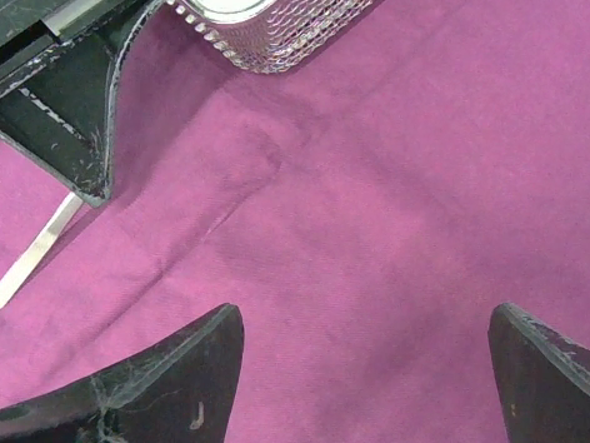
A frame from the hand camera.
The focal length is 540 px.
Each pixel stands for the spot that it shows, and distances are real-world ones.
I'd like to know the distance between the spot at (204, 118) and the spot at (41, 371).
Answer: 17 centimetres
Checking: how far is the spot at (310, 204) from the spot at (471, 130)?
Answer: 10 centimetres
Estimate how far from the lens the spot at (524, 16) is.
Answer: 32 centimetres
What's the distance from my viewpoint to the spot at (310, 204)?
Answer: 31 centimetres
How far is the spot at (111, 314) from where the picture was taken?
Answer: 31 centimetres
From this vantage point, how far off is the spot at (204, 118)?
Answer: 34 centimetres
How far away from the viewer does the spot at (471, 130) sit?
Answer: 30 centimetres
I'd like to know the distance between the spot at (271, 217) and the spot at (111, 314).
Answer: 10 centimetres
